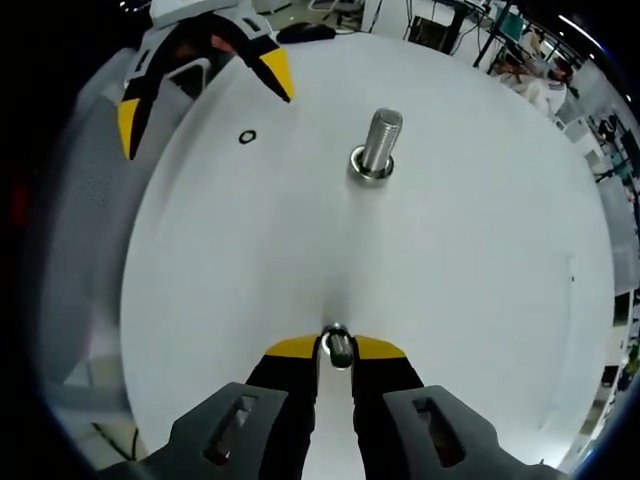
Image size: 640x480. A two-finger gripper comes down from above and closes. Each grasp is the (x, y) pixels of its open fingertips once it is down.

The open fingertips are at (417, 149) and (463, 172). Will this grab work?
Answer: No

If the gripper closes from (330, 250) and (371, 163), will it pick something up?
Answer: No

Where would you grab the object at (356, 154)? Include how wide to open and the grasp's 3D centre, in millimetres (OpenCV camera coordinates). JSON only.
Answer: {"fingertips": [[349, 139], [405, 159]], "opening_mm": 41, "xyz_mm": [35, -67, 134]}

